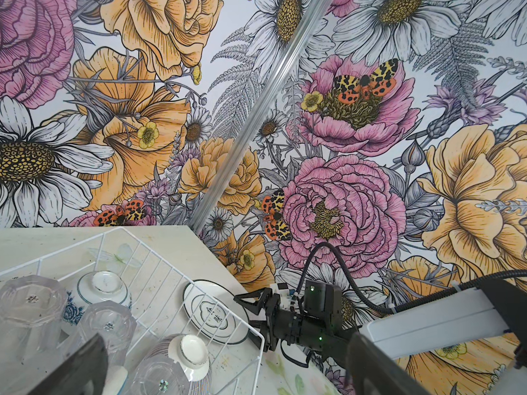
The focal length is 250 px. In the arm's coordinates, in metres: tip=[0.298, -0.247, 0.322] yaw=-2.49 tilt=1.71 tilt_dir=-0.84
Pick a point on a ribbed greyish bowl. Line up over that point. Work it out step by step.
Ribbed greyish bowl: pixel (191, 352)
Going straight down, the gripper lands: below the picture
Error right in the picture ≈ 0.067 m
Error up in the picture ≈ 0.215 m
Picture right, in the arm's axes = (cos(yaw), sin(yaw)) = (cos(-2.49), sin(-2.49)) = (-0.795, -0.606)
Picture up, in the arm's axes = (-sin(yaw), cos(yaw)) = (0.606, -0.795)
Move = error right × picture right + error up × picture up = 0.067 × (-0.795, -0.606) + 0.215 × (0.606, -0.795) = (0.077, -0.212) m
Target = tip + move = (0.298, -0.247) + (0.077, -0.212) = (0.375, -0.459) m
Length of the move = √(0.077² + (-0.212)²) = 0.226 m
Lined up to begin with (within 0.02 m)? 0.226 ≥ 0.02, so no
